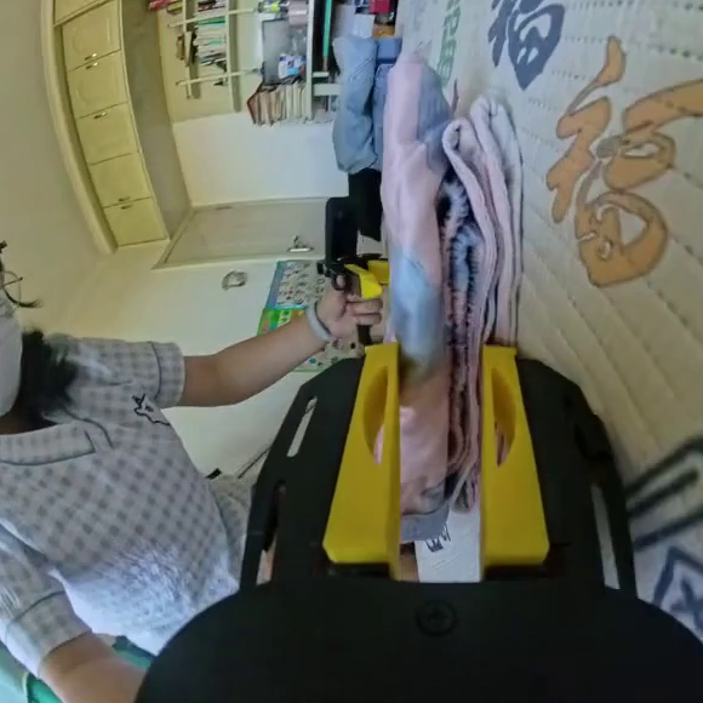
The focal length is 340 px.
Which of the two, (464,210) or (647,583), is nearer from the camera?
(647,583)

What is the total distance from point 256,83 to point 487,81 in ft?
8.76

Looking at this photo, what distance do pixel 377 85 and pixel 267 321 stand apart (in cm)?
158.8

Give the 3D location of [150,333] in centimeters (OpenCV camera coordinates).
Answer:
(-124.4, -10.7, 198.8)

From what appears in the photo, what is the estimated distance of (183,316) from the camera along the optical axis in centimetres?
206.0

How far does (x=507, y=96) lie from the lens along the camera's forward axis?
0.11 metres

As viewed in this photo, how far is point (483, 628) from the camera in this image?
0.04 metres

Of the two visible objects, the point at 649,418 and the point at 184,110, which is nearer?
the point at 649,418

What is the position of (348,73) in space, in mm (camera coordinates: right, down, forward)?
(-35, -458, 471)

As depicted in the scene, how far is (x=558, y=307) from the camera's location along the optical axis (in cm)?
9.0

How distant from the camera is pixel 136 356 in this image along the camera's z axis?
50.6 cm

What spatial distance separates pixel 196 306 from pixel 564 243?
90.21 inches

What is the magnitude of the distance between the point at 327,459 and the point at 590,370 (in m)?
0.07

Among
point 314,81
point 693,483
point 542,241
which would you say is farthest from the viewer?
point 314,81

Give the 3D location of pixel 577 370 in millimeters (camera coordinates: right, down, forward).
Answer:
(63, 5, 82)

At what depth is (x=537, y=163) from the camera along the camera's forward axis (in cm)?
9.2

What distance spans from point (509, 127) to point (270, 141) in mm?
2801

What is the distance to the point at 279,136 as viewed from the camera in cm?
233.1

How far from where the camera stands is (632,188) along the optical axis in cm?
5.2

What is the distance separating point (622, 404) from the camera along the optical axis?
0.06m

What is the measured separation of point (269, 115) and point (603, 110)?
238.0 cm

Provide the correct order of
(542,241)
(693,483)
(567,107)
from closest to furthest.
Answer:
(693,483), (567,107), (542,241)
